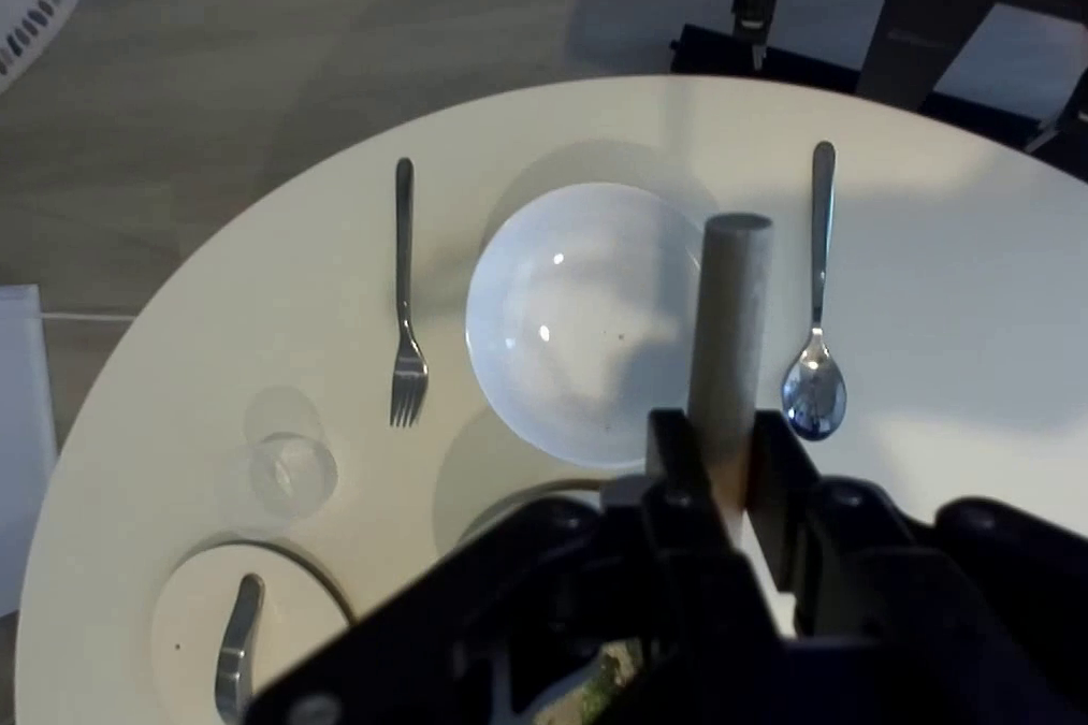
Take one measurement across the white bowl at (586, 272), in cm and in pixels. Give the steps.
Actual size ≈ 17.7 cm
Edges: (565, 460), (593, 184)
Size in the image = √((593 - 565)² + (460 - 184)²) = 277 px
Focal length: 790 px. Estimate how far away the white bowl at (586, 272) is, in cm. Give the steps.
Distance = focal length × actual size / size in the image = 790 × 17.7 / 277 = 50.5 cm
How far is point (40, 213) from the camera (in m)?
1.57
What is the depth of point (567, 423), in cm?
53.7
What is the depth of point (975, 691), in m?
0.08
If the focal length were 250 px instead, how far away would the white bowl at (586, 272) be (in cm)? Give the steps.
Distance = focal length × actual size / size in the image = 250 × 17.7 / 277 = 16.0 cm
